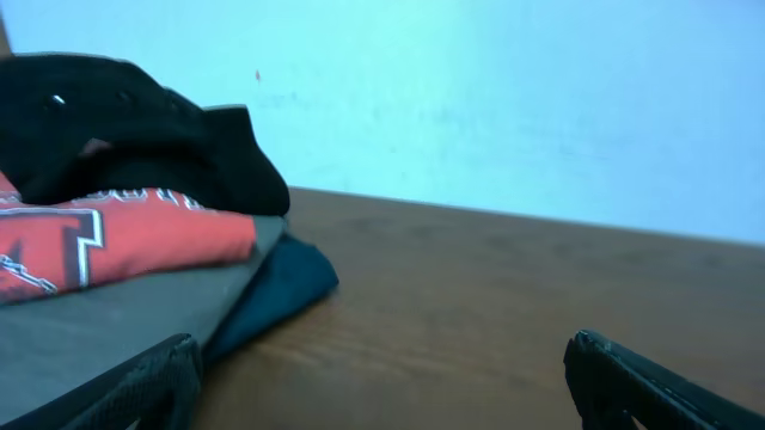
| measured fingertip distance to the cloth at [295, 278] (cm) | 26.3 |
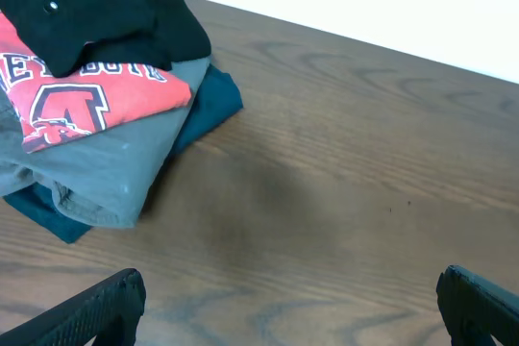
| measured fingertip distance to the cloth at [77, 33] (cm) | 32.8 |
